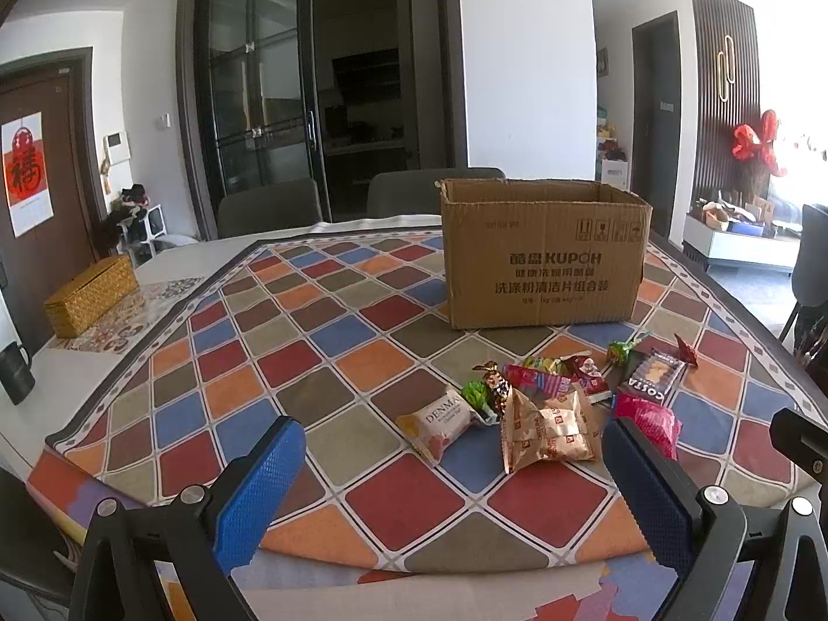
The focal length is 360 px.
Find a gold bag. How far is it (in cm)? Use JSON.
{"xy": [546, 430], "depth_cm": 24.3}
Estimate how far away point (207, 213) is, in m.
1.68
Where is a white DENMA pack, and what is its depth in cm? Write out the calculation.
Pixel: (440, 425)
Edge pixels: (412, 445), (462, 398)
Span in the image = √((462 − 412)² + (445 − 398)²) = 69 px
Real span ≈ 5.5 cm
Distance from the camera = focal length × real span / span in the image = 360 × 5.5 / 69 = 28.7 cm
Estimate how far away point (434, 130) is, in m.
1.57
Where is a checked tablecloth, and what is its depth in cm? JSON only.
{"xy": [318, 387], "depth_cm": 34.5}
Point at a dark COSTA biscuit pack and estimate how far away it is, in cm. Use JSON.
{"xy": [654, 376], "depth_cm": 30.2}
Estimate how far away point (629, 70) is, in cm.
267.0
